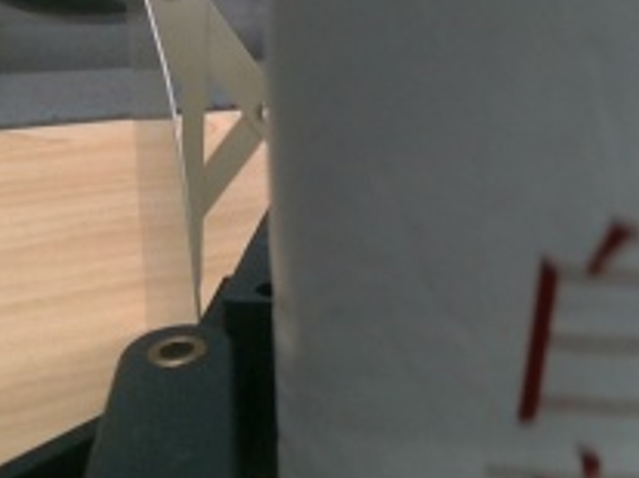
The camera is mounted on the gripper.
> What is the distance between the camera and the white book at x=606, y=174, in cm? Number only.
4.7
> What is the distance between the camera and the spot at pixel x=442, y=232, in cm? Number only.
5.2
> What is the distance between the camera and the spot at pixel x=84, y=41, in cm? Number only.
153.8
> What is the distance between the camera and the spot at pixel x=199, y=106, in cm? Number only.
23.0
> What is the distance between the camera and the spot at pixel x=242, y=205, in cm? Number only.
35.9
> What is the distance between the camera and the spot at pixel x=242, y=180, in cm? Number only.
37.5
